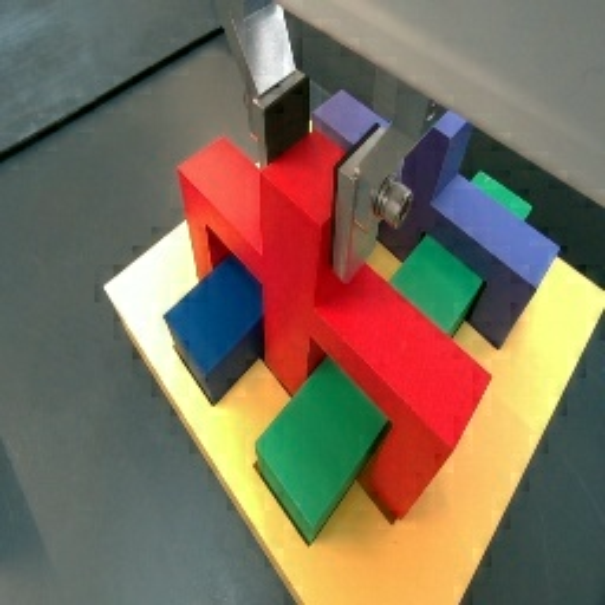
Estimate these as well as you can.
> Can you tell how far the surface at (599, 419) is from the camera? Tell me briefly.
The camera depth at the surface at (599, 419) is 25.4 centimeters.
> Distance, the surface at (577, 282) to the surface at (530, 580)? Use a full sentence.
The straight-line distance between the surface at (577, 282) and the surface at (530, 580) is 14.2 centimeters.
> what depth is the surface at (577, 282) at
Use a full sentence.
From the look of it, the surface at (577, 282) is 23.8 centimeters from the camera.
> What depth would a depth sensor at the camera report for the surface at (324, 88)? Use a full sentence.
The photo places the surface at (324, 88) at a depth of 41.5 centimeters.
